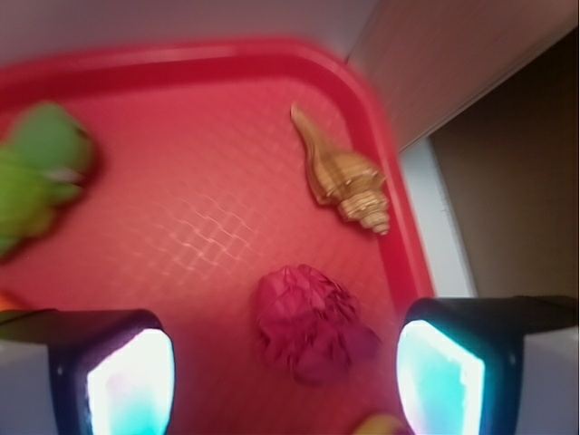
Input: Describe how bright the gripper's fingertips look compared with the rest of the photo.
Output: The fingertips glow a bright white and cyan, much brighter than the rest of the scene.
Input: What is the distance between the camera and the red paper at pixel (307, 322)? (in millimeters) Leave out the unit.
Output: 116
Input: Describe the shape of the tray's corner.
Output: The tray's visible far corner is rounded, with a raised rim curving around it.
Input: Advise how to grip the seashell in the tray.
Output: Grip it gently across its wider, ridged body rather than by its thin, pointed end, which could snap.
